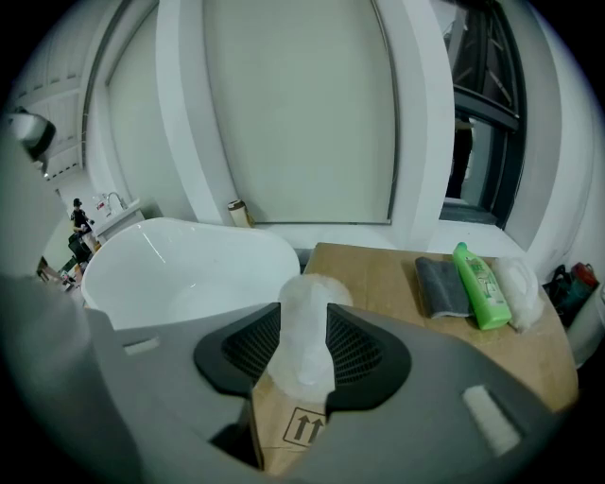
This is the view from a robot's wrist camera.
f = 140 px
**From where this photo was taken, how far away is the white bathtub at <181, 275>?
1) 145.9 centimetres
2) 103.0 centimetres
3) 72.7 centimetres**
3

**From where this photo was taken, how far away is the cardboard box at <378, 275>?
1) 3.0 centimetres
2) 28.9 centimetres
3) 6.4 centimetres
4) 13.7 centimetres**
2

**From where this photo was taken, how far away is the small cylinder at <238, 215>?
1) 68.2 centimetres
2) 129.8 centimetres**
1

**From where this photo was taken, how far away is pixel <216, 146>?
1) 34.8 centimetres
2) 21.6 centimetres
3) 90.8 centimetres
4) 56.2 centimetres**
4

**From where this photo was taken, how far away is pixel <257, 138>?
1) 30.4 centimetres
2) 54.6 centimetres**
2

